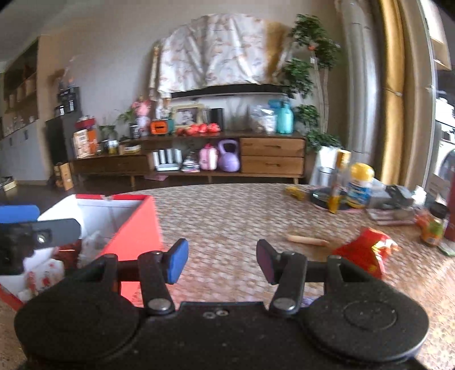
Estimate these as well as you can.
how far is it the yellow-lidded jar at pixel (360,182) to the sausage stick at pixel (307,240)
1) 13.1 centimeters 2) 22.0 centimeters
2
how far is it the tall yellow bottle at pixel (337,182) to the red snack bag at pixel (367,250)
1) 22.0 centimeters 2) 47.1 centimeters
1
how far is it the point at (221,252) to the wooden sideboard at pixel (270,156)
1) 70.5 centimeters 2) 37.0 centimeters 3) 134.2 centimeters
3
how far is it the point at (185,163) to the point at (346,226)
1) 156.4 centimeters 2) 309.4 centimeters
1
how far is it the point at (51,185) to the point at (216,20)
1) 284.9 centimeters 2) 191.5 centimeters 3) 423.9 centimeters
1
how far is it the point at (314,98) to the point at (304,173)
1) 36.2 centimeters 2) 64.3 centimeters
2
